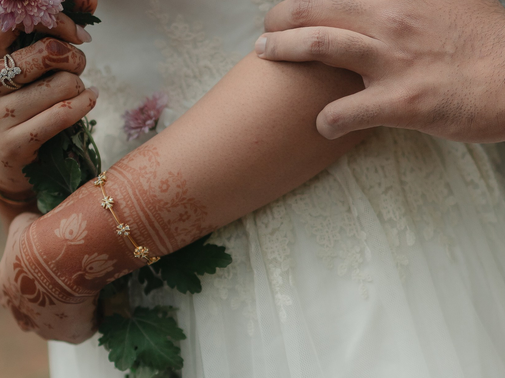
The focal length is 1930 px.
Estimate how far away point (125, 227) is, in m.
1.141
